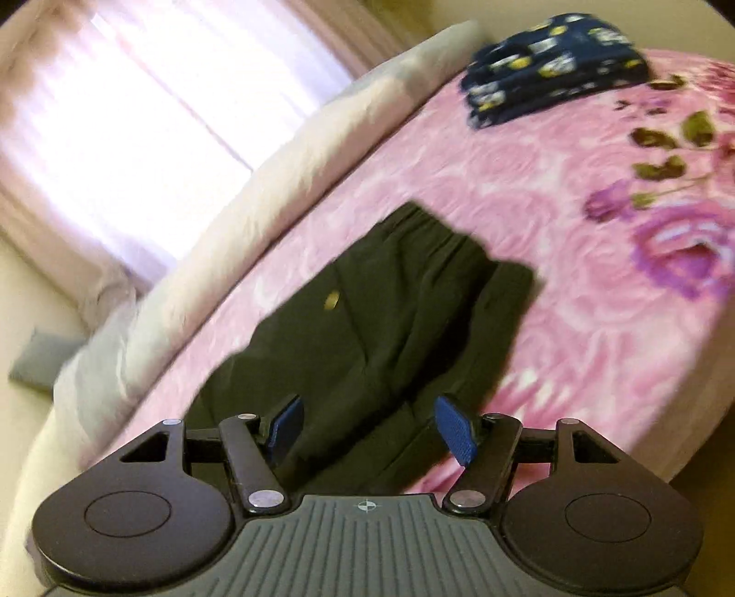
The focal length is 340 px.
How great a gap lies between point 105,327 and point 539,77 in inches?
55.23

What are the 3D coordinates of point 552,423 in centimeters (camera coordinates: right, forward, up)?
(10.9, 16.1, -6.3)

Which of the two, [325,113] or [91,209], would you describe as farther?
[91,209]

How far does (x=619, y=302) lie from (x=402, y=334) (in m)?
0.151

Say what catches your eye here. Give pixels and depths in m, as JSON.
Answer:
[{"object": "pale duvet", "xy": [276, 184], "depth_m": 0.707}, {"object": "navy garment", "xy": [551, 60], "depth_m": 0.324}, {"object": "bedspread", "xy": [551, 322], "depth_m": 0.200}]

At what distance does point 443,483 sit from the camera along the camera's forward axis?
6.15 inches

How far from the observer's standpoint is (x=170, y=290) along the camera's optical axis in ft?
2.470

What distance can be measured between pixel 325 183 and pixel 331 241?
26.9cm

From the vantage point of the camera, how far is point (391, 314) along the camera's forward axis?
246mm

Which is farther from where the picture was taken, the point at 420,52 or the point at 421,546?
the point at 420,52

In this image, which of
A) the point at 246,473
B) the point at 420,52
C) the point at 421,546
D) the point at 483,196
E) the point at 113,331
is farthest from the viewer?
the point at 113,331

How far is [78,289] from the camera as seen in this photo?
150.0 cm

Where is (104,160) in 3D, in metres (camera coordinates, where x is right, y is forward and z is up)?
(-1.359, 1.295, 0.810)

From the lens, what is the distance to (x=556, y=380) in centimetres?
17.5

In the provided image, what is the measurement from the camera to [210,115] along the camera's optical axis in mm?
1393

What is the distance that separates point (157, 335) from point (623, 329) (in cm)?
87.4

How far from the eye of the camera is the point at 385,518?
51 millimetres

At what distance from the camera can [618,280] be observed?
0.179 m
